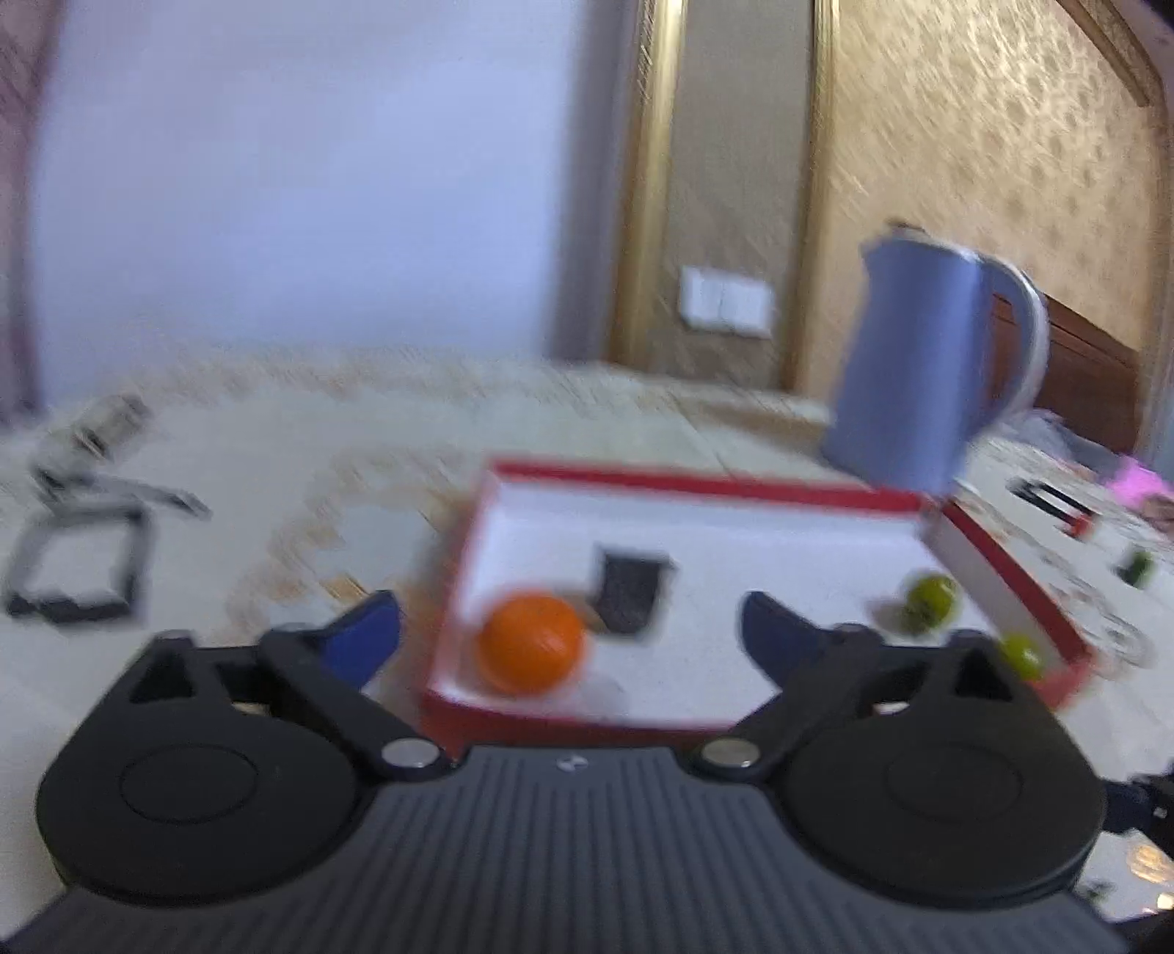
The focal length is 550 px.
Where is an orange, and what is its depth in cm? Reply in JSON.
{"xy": [532, 643], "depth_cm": 18.1}
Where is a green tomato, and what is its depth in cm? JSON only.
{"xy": [931, 601], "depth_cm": 22.9}
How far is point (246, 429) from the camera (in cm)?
40.1
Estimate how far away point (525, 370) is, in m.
0.652
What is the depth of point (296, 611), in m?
0.216
